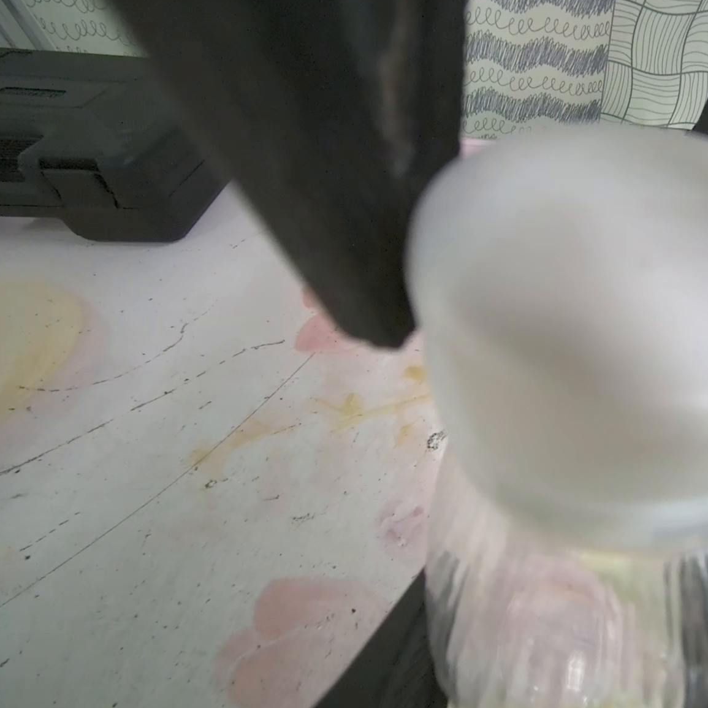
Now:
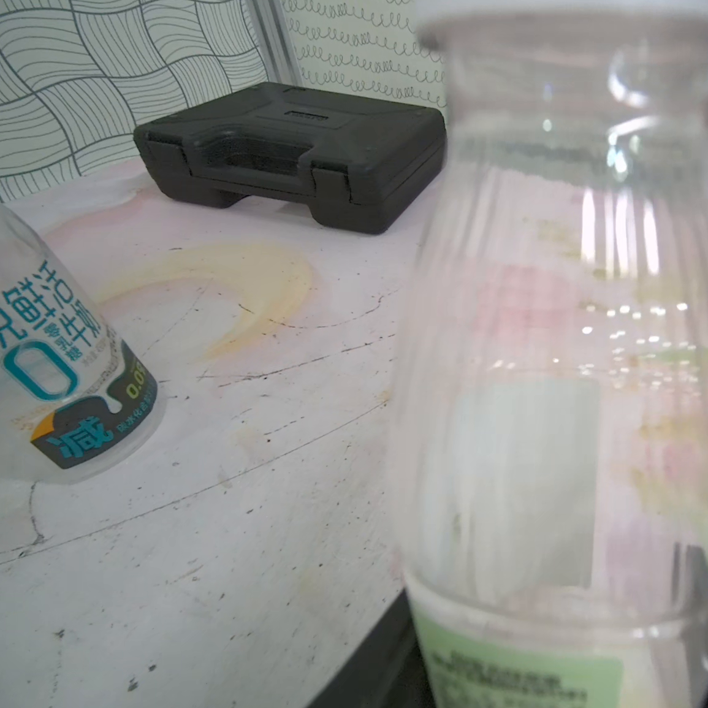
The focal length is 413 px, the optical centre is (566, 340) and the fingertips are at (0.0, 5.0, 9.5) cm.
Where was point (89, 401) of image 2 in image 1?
out of view
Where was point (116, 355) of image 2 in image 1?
out of view
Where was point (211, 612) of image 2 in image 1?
out of view
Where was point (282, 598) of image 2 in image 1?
out of view
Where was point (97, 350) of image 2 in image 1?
out of view
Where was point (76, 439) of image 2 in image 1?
out of view
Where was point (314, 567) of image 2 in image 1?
out of view
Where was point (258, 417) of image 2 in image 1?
[9, 528]
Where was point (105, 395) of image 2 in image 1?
out of view
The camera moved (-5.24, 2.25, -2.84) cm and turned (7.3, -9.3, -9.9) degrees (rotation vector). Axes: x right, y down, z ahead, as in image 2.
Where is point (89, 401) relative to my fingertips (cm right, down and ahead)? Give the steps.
Match in image 1: out of view, so can't triangulate
Depth by eye ≈ 20.4 cm
Right of the camera ≈ -23.7 cm
Down from the camera ≈ 2.9 cm
From the fingertips = (right, down, depth) - fingertips = (-23.7, 2.9, 20.4) - (0.0, 5.0, 9.5) = (-23.7, -2.1, 10.9) cm
Would the fingertips close on that exact spot? no
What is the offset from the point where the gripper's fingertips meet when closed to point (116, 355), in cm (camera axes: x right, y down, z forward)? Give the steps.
Match in image 1: out of view, so can't triangulate
Depth by eye ≈ 21.6 cm
Right of the camera ≈ -23.7 cm
Down from the camera ≈ 0.8 cm
From the fingertips = (right, down, depth) - fingertips = (-23.7, 0.8, 21.6) - (0.0, 5.0, 9.5) = (-23.7, -4.2, 12.1) cm
Would the fingertips close on that exact spot? no
